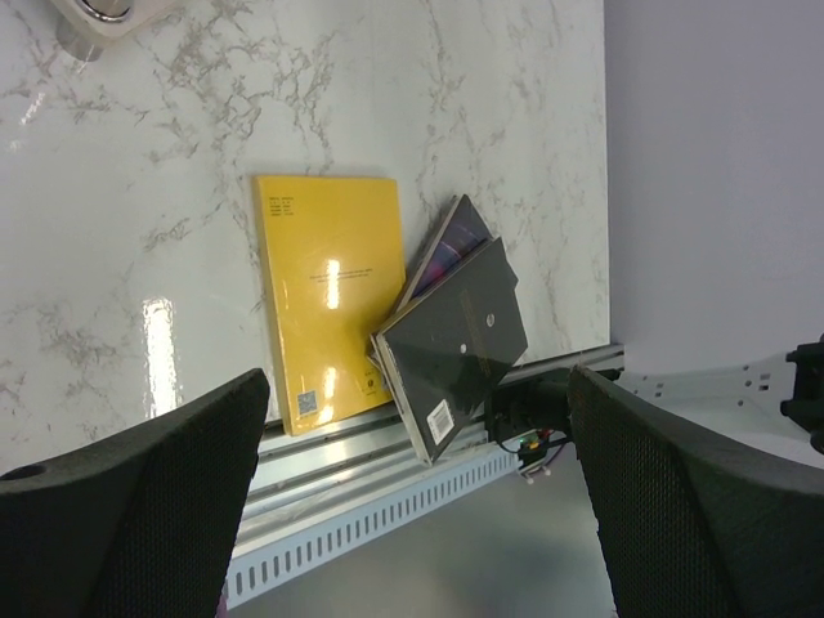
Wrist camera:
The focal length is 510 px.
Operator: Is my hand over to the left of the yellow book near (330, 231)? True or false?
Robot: False
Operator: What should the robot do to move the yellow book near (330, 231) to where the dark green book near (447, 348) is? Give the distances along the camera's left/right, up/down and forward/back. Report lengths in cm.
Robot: Right by 10.6 cm / down by 10.7 cm / forward by 5.5 cm
